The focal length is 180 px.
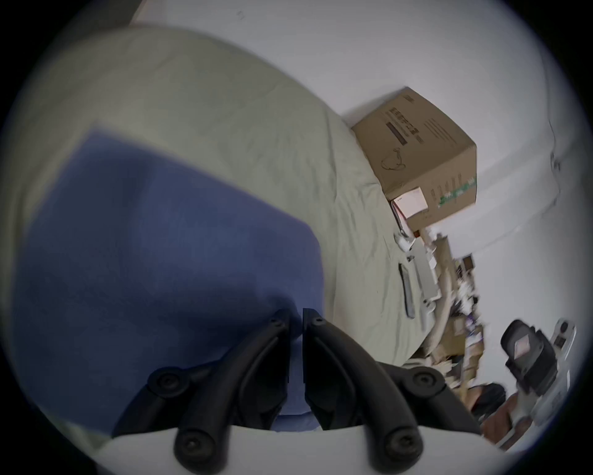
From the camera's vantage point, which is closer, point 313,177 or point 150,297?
point 150,297

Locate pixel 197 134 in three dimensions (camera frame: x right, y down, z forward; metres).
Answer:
(-0.103, -0.107, 0.143)

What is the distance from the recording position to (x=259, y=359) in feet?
0.199

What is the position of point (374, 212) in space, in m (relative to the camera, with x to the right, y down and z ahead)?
(0.207, -0.068, 0.437)

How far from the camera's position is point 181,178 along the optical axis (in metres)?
0.120

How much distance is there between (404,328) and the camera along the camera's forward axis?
33.1cm

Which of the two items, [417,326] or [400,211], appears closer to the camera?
[417,326]

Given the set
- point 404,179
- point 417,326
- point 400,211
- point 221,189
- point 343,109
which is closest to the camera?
point 221,189

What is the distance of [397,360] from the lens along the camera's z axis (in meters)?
0.264

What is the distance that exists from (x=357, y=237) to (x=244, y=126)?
251 millimetres

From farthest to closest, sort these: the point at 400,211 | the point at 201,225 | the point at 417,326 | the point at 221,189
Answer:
1. the point at 400,211
2. the point at 417,326
3. the point at 221,189
4. the point at 201,225

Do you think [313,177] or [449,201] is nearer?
[313,177]

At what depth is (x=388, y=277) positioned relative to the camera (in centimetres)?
34.5

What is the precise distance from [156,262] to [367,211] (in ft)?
1.359

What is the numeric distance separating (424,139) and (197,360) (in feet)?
3.169

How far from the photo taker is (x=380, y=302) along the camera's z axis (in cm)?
27.9

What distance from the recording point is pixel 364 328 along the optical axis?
218 mm

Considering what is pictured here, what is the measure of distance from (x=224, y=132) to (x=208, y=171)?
0.070 m

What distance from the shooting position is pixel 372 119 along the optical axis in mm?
843

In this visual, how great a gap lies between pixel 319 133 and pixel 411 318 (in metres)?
0.562

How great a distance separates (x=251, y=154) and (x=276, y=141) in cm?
7.3

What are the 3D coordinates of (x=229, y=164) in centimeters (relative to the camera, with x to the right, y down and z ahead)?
(-6.8, -7.4, 15.9)

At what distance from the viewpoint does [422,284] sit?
60.0cm
